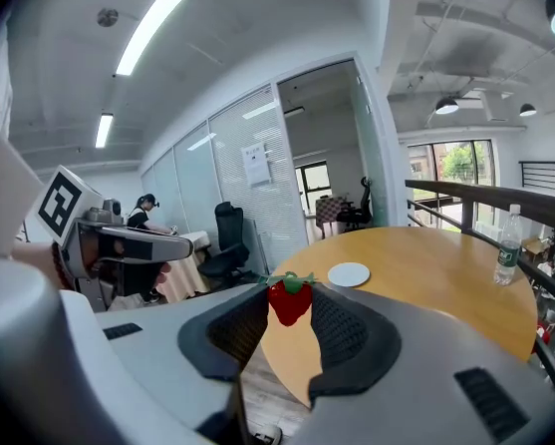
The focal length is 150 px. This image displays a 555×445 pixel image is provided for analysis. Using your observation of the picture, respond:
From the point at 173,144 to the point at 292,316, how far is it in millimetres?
3291

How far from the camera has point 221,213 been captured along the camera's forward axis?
6.193ft

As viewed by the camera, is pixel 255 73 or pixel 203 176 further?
pixel 203 176

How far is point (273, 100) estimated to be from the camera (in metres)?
1.353

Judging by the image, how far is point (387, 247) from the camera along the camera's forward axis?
0.589 metres

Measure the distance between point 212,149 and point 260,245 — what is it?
147.6 cm

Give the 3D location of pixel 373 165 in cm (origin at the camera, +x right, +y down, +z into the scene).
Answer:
(108.7, -64.7, 144.7)

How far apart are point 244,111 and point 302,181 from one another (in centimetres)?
343.8

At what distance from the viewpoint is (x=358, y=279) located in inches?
18.05

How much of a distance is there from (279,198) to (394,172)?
1162mm

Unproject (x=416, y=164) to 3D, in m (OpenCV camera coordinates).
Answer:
(3.981, -1.622, 3.095)

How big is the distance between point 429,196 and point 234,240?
5.179 meters

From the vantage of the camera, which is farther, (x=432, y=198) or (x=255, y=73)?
(x=432, y=198)

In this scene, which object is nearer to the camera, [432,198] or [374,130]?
[374,130]

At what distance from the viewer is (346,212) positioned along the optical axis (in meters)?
2.542

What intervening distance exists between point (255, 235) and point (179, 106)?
2.663 meters

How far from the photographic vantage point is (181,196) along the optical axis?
2517 mm

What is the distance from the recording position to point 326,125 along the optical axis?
3.516 meters

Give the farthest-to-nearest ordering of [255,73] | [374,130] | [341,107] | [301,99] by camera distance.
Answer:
[341,107], [301,99], [255,73], [374,130]

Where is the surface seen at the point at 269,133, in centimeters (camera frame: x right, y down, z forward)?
(-10.1, -96.4, 147.9)

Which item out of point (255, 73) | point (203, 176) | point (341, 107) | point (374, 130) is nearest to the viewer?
point (374, 130)

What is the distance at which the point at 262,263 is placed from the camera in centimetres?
194.5

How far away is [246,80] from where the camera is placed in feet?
4.579
